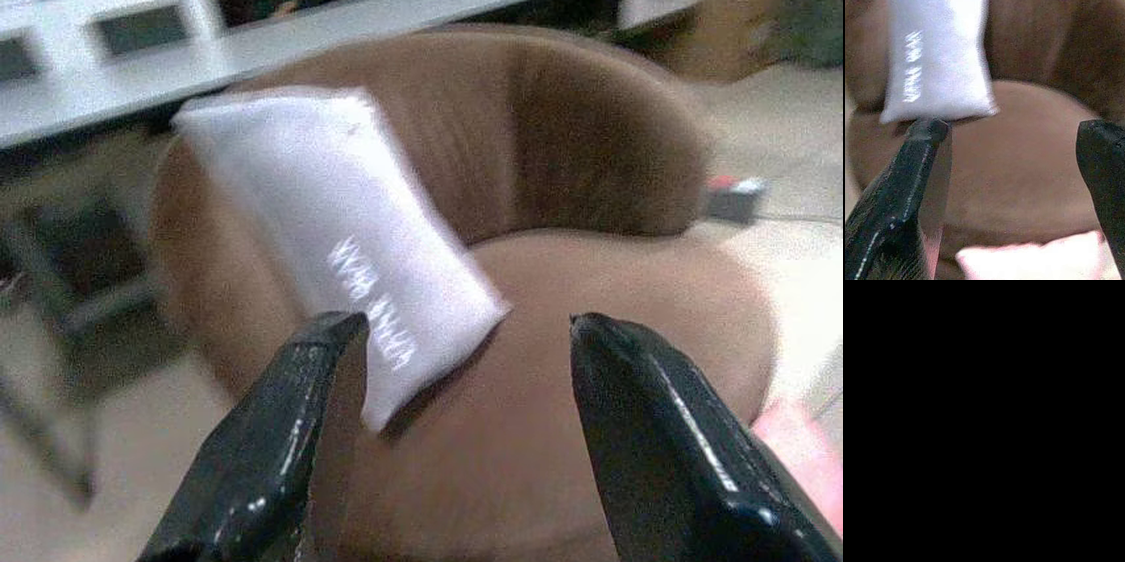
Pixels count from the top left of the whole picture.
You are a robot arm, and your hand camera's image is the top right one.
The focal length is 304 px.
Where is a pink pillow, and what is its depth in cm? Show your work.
Position in the image: (1030, 263)
Edge pixels: (955, 259), (1105, 259)
Size in the image = 1105 - 955 = 150 px
True size: about 26.7 cm
Depth = focal length * true size / size in the image = 304 * 26.7 / 150 = 54.1 cm
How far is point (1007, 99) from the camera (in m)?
0.805
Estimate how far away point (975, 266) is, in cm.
49.3
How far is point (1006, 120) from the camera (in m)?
0.711
